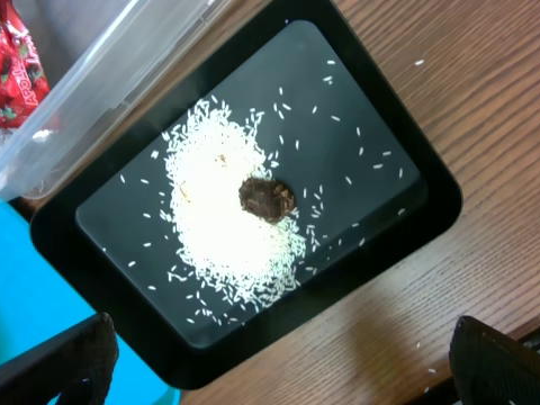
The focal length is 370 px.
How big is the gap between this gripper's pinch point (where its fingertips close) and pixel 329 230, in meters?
0.201

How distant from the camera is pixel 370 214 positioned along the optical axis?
0.934 ft

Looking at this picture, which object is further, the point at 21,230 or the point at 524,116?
the point at 21,230

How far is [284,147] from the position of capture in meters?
0.277

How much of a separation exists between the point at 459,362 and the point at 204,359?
277 millimetres

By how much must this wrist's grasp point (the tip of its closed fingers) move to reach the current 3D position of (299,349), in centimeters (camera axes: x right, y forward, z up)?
(2.4, 23.1, -9.7)

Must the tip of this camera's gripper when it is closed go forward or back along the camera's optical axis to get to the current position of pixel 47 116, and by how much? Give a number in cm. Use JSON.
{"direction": "forward", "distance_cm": 9.5}

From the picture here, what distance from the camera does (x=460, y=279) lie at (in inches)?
11.61

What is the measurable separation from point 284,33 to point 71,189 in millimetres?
202

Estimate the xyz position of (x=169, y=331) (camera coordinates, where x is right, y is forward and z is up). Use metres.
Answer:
(-0.089, 0.326, -0.114)

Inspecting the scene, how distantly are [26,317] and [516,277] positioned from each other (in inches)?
16.98

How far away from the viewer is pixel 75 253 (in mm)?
299

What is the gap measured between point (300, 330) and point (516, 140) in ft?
0.754

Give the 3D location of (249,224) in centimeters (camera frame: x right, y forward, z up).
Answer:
(-1.6, 29.3, -1.7)

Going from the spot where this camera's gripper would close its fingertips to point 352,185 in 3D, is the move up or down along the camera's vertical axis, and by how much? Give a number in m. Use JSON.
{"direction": "up", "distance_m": 0.048}

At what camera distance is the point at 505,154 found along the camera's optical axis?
10.48 inches

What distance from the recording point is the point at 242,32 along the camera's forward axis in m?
0.229

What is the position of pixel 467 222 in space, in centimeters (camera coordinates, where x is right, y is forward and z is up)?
(15.6, 28.2, -1.5)

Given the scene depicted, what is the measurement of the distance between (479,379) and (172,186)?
0.826 feet

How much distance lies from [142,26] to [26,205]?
0.670 ft

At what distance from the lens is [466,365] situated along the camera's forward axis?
86mm

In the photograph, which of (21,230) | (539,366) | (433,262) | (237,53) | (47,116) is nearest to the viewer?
(539,366)

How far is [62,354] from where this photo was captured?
0.075 meters

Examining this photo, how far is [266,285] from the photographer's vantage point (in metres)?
0.308

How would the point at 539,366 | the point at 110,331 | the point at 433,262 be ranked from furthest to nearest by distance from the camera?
the point at 433,262, the point at 110,331, the point at 539,366

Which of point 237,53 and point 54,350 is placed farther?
point 237,53

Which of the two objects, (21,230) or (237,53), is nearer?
(237,53)
